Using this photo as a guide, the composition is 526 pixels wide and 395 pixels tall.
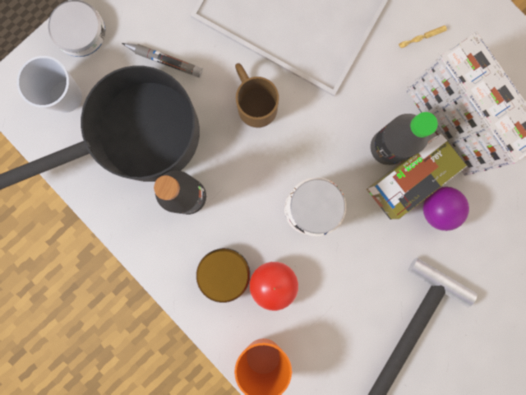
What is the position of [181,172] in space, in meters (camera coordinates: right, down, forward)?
(-0.114, -0.035, 0.863)

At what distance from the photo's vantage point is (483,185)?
1.006m

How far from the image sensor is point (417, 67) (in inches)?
39.97

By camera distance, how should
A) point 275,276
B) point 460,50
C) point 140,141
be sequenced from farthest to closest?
point 140,141
point 275,276
point 460,50

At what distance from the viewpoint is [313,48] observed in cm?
101.4

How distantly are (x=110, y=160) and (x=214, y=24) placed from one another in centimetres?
27.9

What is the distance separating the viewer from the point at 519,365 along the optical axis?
0.993 meters

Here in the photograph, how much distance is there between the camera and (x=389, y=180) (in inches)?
36.79

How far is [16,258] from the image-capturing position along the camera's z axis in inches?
72.17

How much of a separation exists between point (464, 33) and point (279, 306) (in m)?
0.539

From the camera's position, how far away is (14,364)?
5.968 ft

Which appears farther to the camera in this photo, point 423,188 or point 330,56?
point 330,56

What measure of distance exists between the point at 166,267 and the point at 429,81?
498mm

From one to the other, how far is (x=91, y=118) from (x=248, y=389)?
1.557ft

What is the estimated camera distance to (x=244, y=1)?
3.337 feet

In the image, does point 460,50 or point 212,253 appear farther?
point 212,253

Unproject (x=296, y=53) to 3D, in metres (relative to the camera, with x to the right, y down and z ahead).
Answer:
(0.055, -0.235, 1.013)
